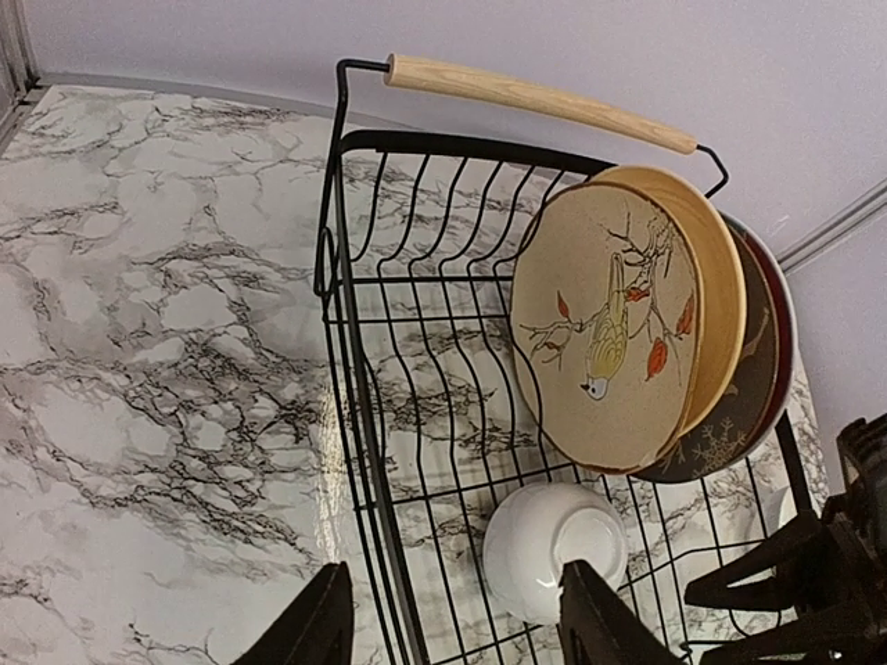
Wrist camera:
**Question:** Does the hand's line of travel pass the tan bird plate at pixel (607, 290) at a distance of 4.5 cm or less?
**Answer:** No.

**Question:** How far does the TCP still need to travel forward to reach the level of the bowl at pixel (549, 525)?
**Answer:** 5.8 in or so.

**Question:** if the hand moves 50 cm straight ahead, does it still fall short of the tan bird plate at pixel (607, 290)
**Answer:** No.

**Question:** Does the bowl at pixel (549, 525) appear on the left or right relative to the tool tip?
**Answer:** Right, no doubt.

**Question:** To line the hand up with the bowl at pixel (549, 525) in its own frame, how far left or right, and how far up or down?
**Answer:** It's 2.4 in right and 5.3 in down in the gripper's frame.

